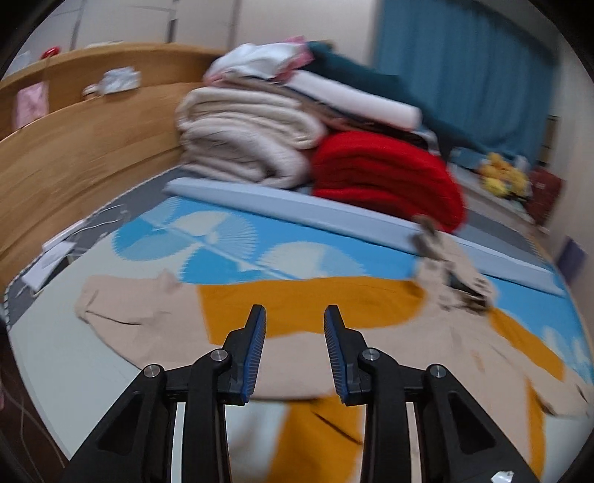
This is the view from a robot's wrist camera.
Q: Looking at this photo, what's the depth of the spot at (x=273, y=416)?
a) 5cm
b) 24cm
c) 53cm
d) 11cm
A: b) 24cm
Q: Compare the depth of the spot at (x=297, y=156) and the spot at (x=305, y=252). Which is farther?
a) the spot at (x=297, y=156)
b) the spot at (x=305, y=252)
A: a) the spot at (x=297, y=156)
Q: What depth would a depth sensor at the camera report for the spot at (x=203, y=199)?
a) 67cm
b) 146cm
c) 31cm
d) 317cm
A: a) 67cm
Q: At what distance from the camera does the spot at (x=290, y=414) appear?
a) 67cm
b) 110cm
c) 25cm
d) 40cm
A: c) 25cm
